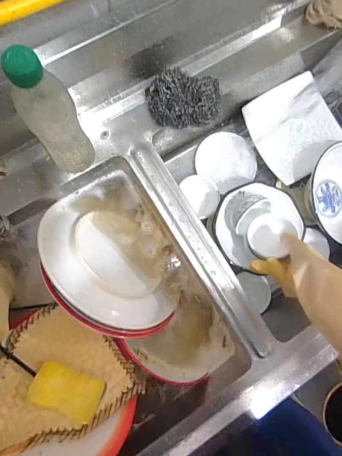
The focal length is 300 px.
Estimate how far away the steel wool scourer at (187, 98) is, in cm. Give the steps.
Opposite edges: (145, 98), (221, 98)
Real span: about 12.2 cm
Span in pixels = 221 - 145 = 76 px
Depth = focal length * real span / span in pixels = 300 * 12.2 / 76 = 48.2 cm
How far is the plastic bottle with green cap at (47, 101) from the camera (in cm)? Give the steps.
Opposite edges: (4, 51), (90, 166)
Real span: about 17.2 cm
Span in pixels = sqrt((90 - 4)^2 + (166 - 51)^2) = 144 px
Depth = focal length * real span / span in pixels = 300 * 17.2 / 144 = 35.8 cm
